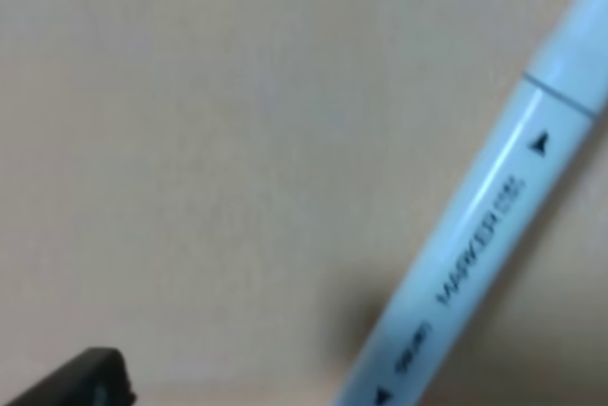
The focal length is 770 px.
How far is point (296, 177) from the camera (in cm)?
16.6
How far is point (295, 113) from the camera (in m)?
0.16
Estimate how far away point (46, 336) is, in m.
0.18
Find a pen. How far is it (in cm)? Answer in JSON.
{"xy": [561, 94], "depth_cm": 14.5}
